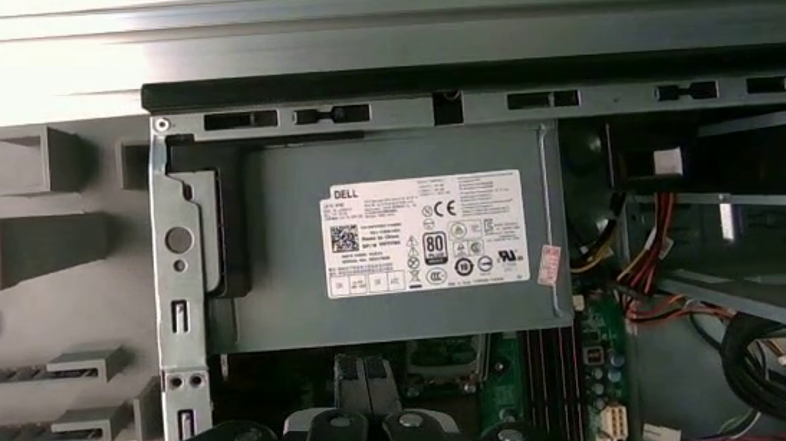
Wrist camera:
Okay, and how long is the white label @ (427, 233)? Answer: 77 mm
